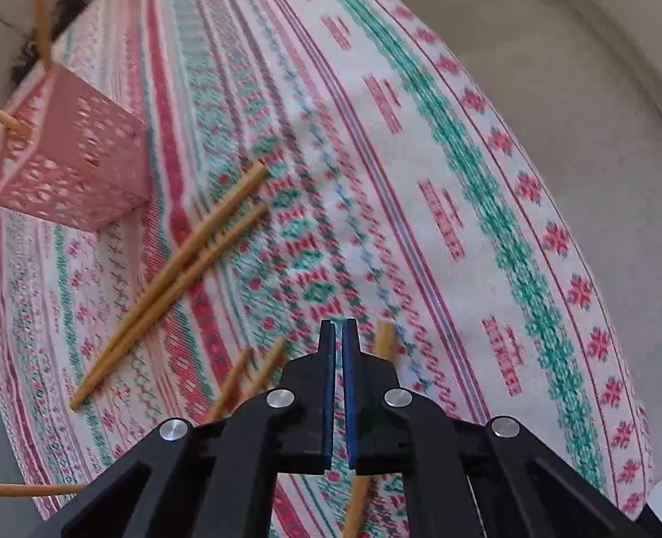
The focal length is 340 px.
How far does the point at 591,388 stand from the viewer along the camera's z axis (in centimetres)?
12.2

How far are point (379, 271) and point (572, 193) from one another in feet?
1.44

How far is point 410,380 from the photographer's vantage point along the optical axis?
0.495ft

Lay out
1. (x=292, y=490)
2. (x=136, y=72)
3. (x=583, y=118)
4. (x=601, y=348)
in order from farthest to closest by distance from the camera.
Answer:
(x=583, y=118)
(x=136, y=72)
(x=292, y=490)
(x=601, y=348)

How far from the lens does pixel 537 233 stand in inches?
5.50

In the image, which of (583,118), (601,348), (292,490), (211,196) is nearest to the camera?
(601,348)

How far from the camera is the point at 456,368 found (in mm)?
145

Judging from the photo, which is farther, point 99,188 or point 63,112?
point 99,188

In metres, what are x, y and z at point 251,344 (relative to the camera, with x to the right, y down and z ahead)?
(-0.042, 0.040, 0.175)

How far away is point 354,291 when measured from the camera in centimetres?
16.3

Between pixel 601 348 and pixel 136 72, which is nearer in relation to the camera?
pixel 601 348

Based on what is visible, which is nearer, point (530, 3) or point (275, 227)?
point (275, 227)

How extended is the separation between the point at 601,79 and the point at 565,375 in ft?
2.01

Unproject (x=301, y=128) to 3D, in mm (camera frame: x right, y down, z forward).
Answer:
(-17, -78, 178)

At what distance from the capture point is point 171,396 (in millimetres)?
186

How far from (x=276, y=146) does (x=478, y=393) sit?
0.17m

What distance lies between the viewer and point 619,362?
4.82 inches

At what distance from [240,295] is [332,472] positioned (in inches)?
4.18

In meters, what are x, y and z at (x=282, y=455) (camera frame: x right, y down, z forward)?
(-0.011, 0.042, 0.069)

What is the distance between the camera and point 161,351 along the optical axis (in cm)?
19.1

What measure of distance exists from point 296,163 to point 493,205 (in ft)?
0.34

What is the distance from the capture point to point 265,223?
0.18 meters

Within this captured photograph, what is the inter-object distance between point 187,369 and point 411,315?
132 millimetres
